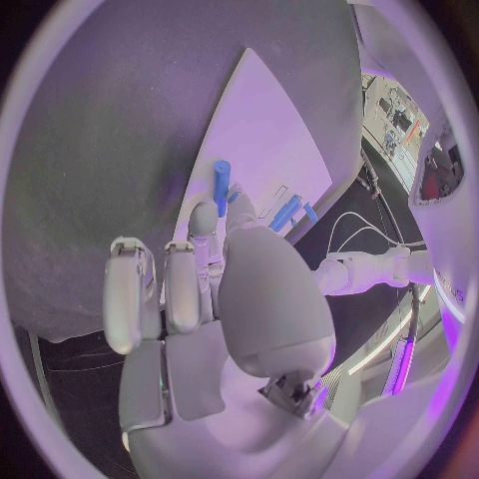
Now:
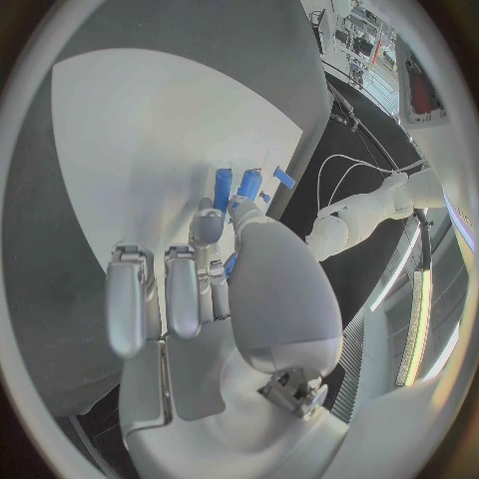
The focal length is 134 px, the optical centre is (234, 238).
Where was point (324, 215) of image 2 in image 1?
[332, 258]
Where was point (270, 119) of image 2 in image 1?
[316, 165]
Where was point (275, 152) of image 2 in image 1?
[311, 189]
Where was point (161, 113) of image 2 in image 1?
[272, 131]
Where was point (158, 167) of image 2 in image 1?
[256, 161]
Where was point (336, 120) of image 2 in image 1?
[360, 183]
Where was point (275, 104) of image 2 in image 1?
[322, 156]
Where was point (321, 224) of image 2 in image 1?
[328, 264]
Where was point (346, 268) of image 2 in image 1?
[337, 320]
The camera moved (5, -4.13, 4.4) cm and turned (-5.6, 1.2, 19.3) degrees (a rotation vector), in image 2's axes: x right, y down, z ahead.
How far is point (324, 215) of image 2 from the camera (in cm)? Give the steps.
Same point in image 1: (332, 258)
Lens distortion: too large to triangulate
Depth ~ 33.8 cm
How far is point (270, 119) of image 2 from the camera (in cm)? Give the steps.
Same point in image 1: (316, 165)
Lens distortion: too large to triangulate
Depth ~ 15.2 cm
